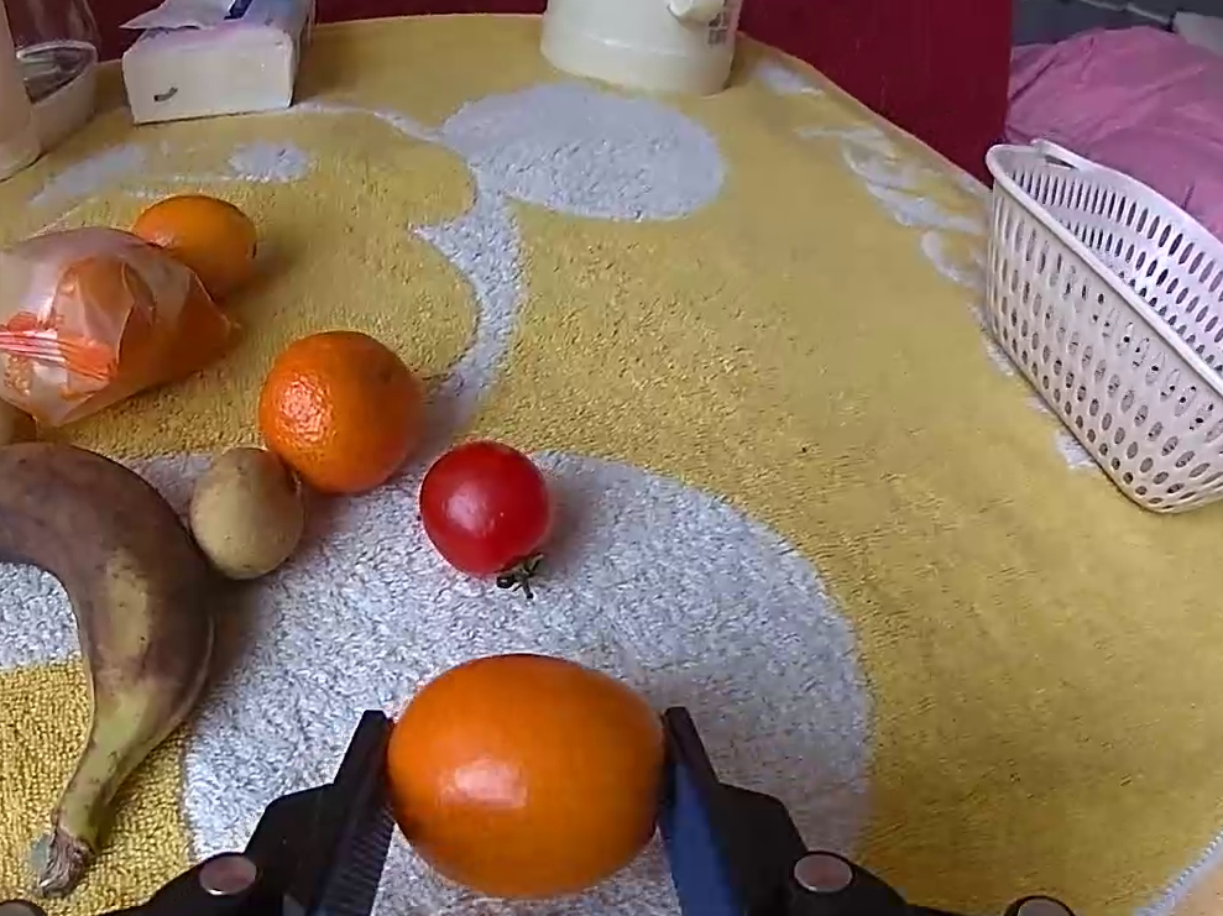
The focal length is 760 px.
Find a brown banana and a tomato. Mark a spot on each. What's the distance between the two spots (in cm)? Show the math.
Brown banana: pixel (100, 574), depth ~ 13.9 cm
Tomato: pixel (486, 508), depth ~ 15.7 cm
Offset in the image plane ~ 8.0 cm
Depth offset = 15.7 - 13.9 = 1.8 cm
Distance = sqrt(offset in the image plane**2 + depth offset**2) = sqrt(8.0**2 + 1.8**2) = 8.2 cm
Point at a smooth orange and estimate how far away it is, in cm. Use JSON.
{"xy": [527, 774], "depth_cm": 9.8}
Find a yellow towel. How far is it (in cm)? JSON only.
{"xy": [904, 487], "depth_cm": 20.1}
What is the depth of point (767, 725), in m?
0.15
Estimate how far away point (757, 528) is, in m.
0.19
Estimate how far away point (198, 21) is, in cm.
30.6
